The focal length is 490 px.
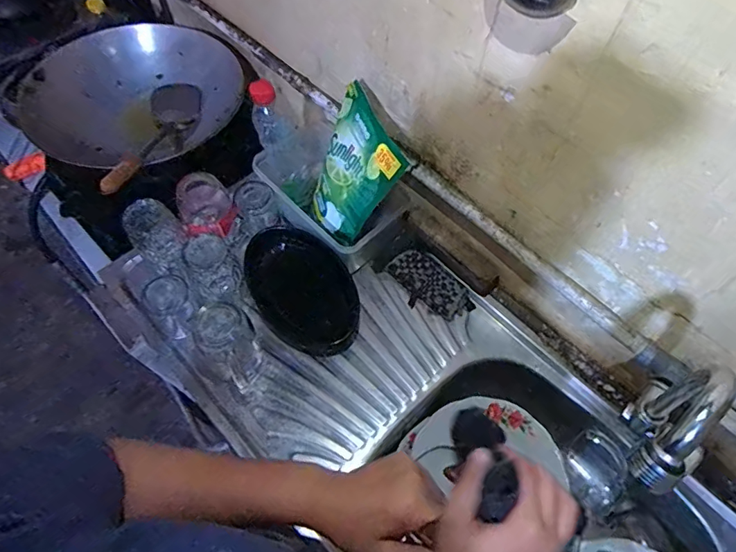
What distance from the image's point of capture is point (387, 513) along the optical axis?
1.223 feet

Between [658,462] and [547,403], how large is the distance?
475mm

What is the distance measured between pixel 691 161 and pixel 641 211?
7.9 centimetres

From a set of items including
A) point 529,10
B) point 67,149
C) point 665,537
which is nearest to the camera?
point 529,10

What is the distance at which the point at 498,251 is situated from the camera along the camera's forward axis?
2.447ft

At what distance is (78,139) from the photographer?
3.470ft

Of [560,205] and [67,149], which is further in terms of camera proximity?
[67,149]

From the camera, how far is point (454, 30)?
1.724 feet

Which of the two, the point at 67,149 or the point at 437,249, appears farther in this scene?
the point at 67,149

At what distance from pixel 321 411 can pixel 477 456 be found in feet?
1.198

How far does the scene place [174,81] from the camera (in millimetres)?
1013

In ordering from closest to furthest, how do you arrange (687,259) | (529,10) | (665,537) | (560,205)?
1. (529,10)
2. (687,259)
3. (560,205)
4. (665,537)

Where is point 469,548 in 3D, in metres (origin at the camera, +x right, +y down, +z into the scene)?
(0.071, 0.189, 0.340)

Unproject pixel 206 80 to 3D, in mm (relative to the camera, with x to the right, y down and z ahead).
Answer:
(-319, -387, 964)

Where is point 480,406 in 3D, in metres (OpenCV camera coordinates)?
(0.172, 0.197, 0.738)

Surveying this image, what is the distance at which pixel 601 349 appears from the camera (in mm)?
684

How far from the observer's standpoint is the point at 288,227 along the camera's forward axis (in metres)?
0.773

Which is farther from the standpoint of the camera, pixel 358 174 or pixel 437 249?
pixel 437 249

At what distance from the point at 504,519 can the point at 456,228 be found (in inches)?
19.25

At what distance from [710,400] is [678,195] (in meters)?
0.217

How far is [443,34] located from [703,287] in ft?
1.277

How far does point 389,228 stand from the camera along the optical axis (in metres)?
0.766

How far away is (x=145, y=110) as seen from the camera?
1.053 metres
